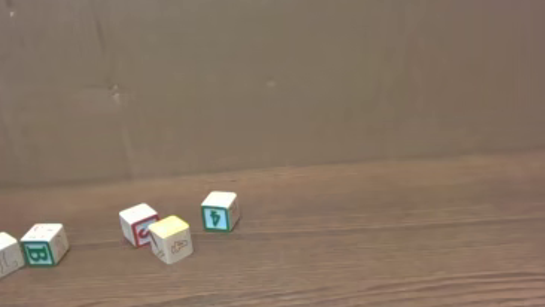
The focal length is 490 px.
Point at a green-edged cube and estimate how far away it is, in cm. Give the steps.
Position in the image: (221, 204)
Endpoints: (221, 192), (221, 231)
Span in the image = 231 - 192 = 39 px
Physical span ≈ 4.0 cm
Depth = focal length × physical span / span in the image = 490 × 4.0 / 39 = 50.3 cm
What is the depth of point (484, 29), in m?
0.56
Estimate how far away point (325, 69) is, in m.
0.58
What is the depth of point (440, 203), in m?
0.52
